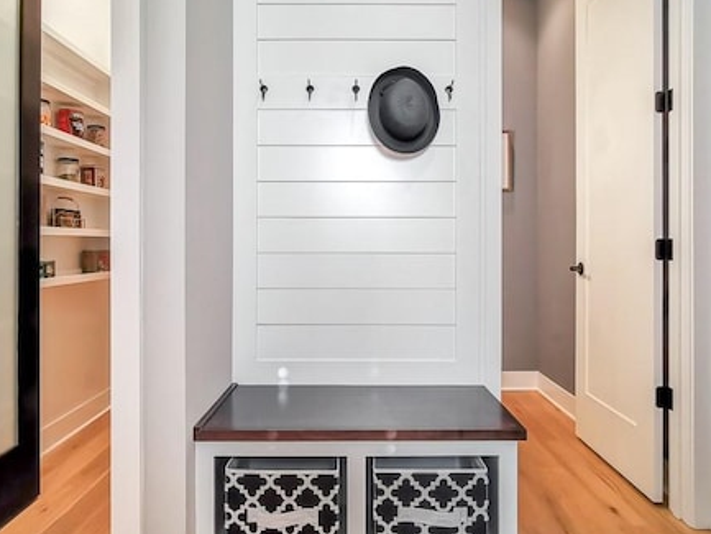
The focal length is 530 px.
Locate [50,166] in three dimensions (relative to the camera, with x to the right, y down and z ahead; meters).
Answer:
(-1.56, -0.51, 2.63)

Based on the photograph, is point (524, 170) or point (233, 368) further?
point (524, 170)

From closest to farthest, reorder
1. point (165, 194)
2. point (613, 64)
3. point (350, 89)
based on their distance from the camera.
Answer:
point (165, 194) → point (350, 89) → point (613, 64)

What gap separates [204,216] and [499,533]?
1301 millimetres

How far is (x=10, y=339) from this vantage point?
1902mm

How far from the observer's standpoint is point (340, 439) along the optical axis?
5.18 feet

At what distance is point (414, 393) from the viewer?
6.36 ft

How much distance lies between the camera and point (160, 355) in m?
1.45

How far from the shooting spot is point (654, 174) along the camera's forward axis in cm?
220

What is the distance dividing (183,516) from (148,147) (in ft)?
3.36

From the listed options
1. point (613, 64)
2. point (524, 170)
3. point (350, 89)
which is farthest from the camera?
point (524, 170)

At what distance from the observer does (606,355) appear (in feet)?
8.61

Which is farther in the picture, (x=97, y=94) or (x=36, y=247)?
(x=97, y=94)

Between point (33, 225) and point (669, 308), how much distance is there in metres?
2.54

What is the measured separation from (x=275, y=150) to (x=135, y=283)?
31.9 inches

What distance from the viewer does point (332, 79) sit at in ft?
6.46

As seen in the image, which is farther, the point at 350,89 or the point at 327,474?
the point at 350,89

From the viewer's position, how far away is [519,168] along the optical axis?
3.76m

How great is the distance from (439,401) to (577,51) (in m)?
2.16

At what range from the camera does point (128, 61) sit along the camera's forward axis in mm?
1367

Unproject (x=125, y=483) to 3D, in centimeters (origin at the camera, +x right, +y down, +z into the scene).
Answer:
(-62, 58, 144)

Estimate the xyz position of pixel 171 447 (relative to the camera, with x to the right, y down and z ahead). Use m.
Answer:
(-0.51, 0.50, 1.47)

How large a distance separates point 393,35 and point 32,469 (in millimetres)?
2153
